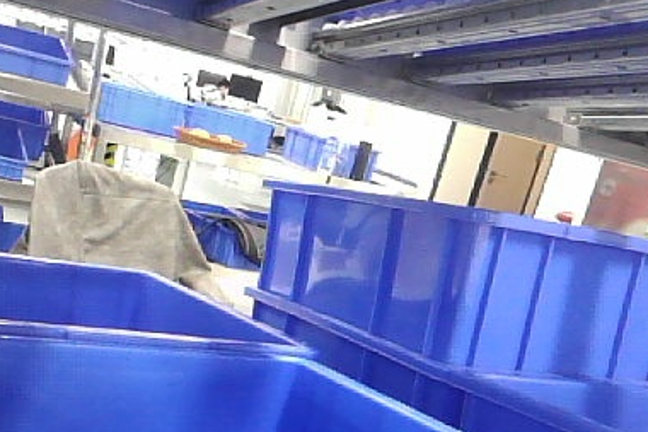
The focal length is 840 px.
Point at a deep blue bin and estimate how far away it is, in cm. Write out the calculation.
Position in the image: (480, 289)
Edges: (463, 366), (489, 211)
Apparent span = √((489 - 463)² + (366 - 211)²) = 157 px
Actual span ≈ 14.8 cm
Distance from the camera = focal length × actual span / apparent span = 840 × 14.8 / 157 = 79.2 cm
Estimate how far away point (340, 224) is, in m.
0.967
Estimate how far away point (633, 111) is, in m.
1.127
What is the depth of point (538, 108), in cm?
121.5
